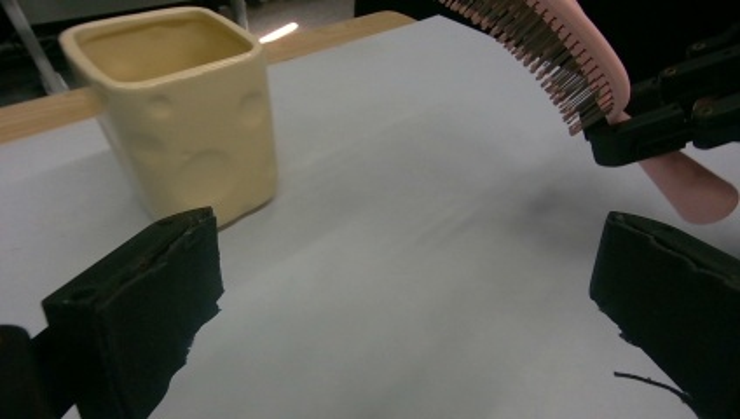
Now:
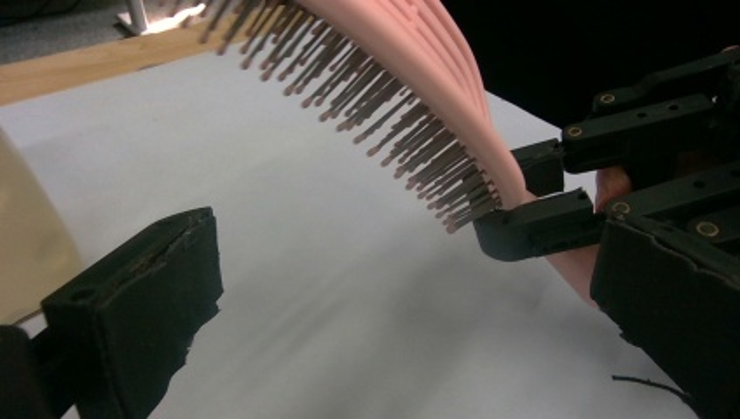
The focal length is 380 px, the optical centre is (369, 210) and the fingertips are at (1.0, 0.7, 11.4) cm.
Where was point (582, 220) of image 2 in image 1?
[675, 124]
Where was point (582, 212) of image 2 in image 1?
[675, 117]
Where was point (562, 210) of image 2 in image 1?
[660, 117]
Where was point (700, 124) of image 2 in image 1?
out of view
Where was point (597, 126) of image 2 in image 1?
[689, 65]
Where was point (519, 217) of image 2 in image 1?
[625, 126]
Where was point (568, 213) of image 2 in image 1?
[664, 119]
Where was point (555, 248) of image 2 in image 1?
[655, 147]
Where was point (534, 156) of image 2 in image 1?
[638, 89]
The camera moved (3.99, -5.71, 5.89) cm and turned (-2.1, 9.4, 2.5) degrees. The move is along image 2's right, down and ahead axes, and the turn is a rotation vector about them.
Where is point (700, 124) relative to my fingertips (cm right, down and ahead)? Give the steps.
Match in image 1: out of view, so can't triangulate
Depth by eye ≈ 13.8 cm
Right of the camera = (x − centre x) × depth / focal length = (700 − 369) × 13.8 / 380 = 12.0 cm
Down from the camera = (y − centre y) × depth / focal length = (124 − 210) × 13.8 / 380 = -3.1 cm
Offset = (right, down, depth) − fingertips = (12.0, -3.1, 13.8) − (1.0, 0.7, 11.4) = (11.0, -3.8, 2.4) cm
Between the fingers? no
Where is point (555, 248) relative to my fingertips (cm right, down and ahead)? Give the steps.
Match in image 1: (655, 147)
Lens distortion: small
Without the rotation = (655, 147) rotated by (2.1, -9.4, -2.5) degrees = (566, 129)
Shift in y = 129 − 248 = -119 px
Pixels from centre = 129 − 210 = -81 px
Depth = (focal length × move down − pixels from centre × move ahead) / shift = (380 × (-5.71) − (-81) × 5.89) / (-119) = (-2169.8 − (-477.09)) / (-119) = -1692.71 / (-119) = 14.2 cm
Right of the camera = (x − centre x) × depth / focal length = (555 − 369) × 14.2 / 380 = 7.0 cm
Down from the camera = (y − centre y) × depth / focal length = (248 − 210) × 14.2 / 380 = 1.4 cm
Offset = (right, down, depth) − fingertips = (7.0, 1.4, 14.2) − (1.0, 0.7, 11.4) = (6.0, 0.7, 2.8) cm
Between the fingers? no
